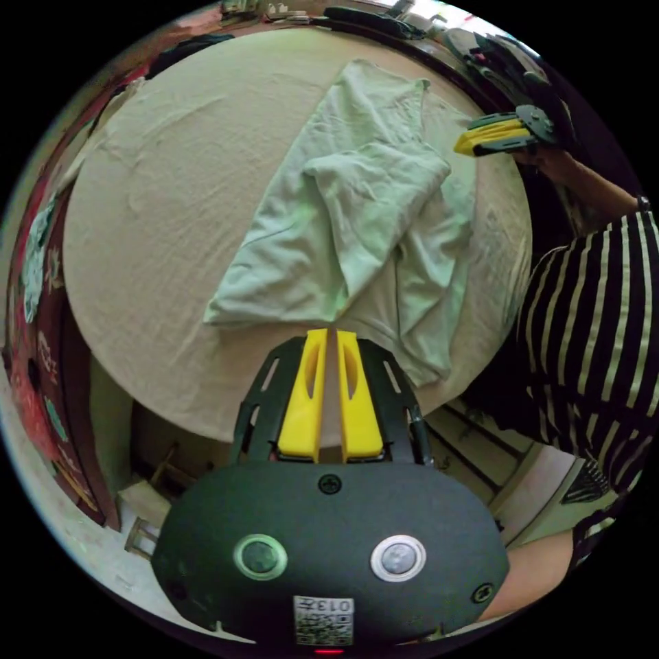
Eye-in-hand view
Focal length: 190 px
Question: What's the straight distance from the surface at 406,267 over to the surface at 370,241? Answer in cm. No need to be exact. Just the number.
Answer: 5

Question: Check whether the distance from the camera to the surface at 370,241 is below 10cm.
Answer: no

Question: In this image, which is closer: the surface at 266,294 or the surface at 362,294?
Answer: surface at 266,294

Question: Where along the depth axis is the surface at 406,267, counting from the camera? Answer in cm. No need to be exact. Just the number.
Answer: 18

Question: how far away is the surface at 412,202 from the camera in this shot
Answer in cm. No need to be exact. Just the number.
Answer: 16

